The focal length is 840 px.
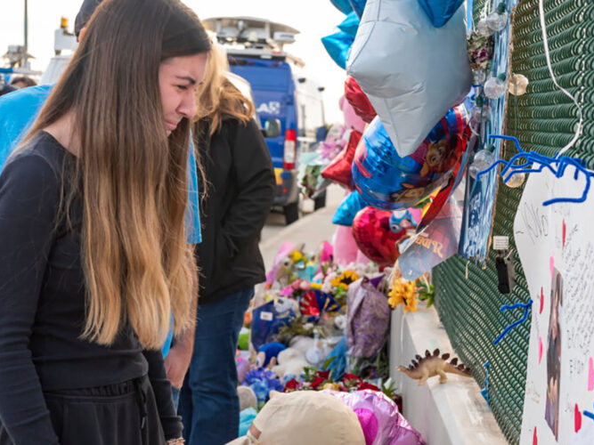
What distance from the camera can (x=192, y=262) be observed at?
2.48 m

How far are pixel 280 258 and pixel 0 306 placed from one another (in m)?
5.48

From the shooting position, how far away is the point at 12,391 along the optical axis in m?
1.63

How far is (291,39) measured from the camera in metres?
16.5

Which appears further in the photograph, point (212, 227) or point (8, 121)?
point (212, 227)

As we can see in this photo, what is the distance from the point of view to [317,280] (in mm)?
6485

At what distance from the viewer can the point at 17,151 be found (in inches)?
66.6

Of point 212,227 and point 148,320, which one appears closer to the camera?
point 148,320

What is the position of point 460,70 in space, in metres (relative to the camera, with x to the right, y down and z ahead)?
(0.42, -0.39, 2.17)

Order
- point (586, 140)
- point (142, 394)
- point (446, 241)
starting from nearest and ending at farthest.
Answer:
point (586, 140) < point (142, 394) < point (446, 241)

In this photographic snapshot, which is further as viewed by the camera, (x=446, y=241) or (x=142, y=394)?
(x=446, y=241)

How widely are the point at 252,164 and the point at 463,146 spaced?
119 centimetres

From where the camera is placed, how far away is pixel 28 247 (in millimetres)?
1632

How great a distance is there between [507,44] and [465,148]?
0.57 metres

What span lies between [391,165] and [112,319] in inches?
43.3

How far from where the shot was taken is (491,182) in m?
2.06

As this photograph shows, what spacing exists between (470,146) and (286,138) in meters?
11.6

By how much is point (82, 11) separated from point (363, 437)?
1580 millimetres

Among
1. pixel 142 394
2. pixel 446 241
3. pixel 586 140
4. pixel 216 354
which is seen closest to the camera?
pixel 586 140

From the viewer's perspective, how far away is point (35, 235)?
164 centimetres

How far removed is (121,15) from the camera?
1799 mm

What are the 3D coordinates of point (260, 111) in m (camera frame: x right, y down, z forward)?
(-0.60, -1.83, 13.83)

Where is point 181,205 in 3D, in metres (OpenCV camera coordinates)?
(-0.29, -0.04, 2.10)
